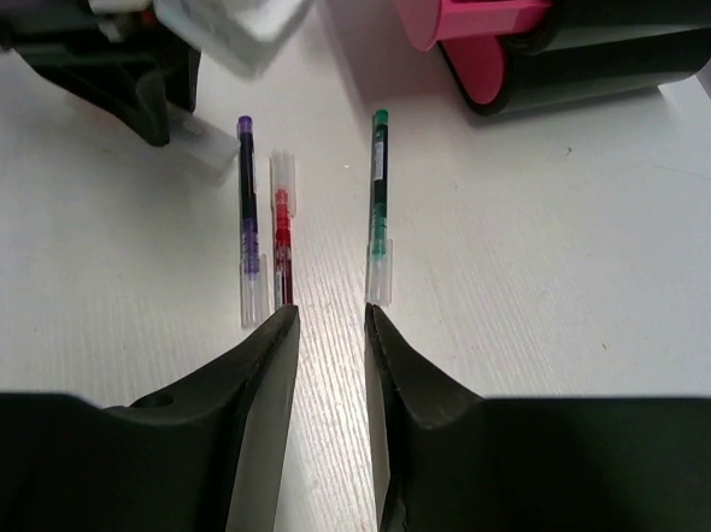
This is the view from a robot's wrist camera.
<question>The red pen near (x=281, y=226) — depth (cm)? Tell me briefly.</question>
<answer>In camera coordinates, the red pen near (x=281, y=226) has a depth of 28.9 centimeters.</answer>
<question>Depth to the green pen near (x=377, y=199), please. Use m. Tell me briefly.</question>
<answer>The green pen near (x=377, y=199) lies at roughly 0.308 meters from the camera.</answer>
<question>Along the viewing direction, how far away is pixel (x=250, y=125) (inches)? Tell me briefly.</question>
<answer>In this image, the depth of pixel (x=250, y=125) is roughly 12.3 inches.</answer>
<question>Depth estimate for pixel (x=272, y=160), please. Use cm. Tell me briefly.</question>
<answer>In this image, the depth of pixel (x=272, y=160) is roughly 30.9 centimeters.</answer>
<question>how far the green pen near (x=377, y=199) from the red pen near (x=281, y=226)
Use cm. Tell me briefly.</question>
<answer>distance from the green pen near (x=377, y=199) to the red pen near (x=281, y=226) is roughly 6.6 centimeters</answer>
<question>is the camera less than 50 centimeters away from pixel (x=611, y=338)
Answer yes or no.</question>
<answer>yes</answer>
